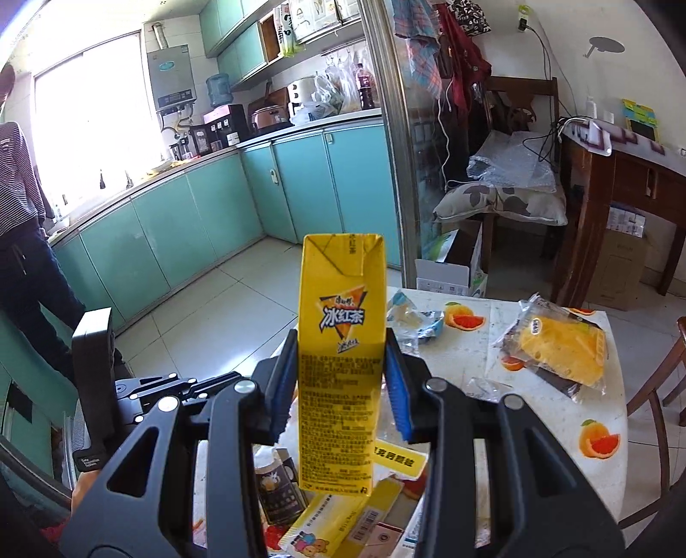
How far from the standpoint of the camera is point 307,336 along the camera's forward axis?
10.7 cm

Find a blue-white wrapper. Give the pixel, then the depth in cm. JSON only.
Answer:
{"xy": [407, 317], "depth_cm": 37.7}

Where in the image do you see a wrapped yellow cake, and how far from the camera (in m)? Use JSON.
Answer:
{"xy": [558, 348], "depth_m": 0.210}

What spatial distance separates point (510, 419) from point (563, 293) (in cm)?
63.5

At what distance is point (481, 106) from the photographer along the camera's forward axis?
92.8 centimetres

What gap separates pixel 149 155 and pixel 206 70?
881mm

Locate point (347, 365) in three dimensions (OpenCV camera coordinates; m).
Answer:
(0.002, 0.039, 0.103)

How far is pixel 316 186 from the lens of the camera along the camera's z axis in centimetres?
132.8

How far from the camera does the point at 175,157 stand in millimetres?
1624

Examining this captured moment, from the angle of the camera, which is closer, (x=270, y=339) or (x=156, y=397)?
(x=156, y=397)

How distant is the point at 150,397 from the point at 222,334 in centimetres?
105.6

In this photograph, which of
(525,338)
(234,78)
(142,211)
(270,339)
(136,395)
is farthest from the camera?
(234,78)

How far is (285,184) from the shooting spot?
1.480 metres

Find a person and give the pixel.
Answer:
(21,240)

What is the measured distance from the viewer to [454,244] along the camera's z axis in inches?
33.94

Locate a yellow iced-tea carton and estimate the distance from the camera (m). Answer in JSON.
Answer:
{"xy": [339, 356], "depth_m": 0.104}

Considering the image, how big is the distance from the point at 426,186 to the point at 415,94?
31.7 centimetres

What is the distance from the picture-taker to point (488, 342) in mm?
320

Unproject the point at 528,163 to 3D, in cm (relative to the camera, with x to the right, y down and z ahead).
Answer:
(63.7, -35.9, 68.1)

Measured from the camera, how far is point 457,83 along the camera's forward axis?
760 millimetres

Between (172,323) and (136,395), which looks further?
(172,323)
